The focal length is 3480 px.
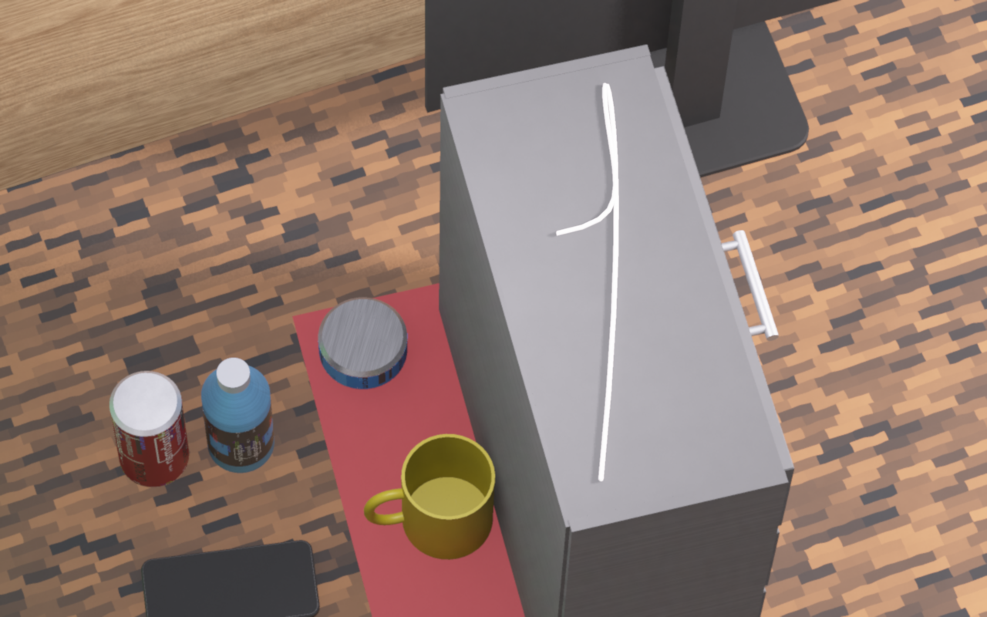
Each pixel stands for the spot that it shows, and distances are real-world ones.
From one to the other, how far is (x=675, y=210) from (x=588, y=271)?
0.310 ft

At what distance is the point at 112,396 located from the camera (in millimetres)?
3179

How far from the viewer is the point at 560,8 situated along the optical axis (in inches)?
126.85

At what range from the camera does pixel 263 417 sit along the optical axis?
10.499 feet

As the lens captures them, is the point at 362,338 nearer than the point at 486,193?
No

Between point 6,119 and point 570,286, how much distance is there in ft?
5.569

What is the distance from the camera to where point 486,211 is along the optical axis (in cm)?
294.6

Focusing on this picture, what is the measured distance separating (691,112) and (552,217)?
0.515 meters

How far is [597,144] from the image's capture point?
9.768ft

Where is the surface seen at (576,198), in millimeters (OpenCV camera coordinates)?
(70, -93, 2953)

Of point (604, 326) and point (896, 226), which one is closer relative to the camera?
point (604, 326)

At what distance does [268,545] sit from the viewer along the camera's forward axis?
3.237 m

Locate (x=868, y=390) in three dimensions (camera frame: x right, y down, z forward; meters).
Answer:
(0.359, 0.079, 3.330)

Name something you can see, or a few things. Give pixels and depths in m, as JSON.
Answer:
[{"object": "phone", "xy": [234, 582], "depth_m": 3.219}]

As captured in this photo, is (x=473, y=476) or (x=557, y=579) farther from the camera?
(x=473, y=476)

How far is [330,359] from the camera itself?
3296 mm

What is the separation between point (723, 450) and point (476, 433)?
477mm

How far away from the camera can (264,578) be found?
3222 millimetres
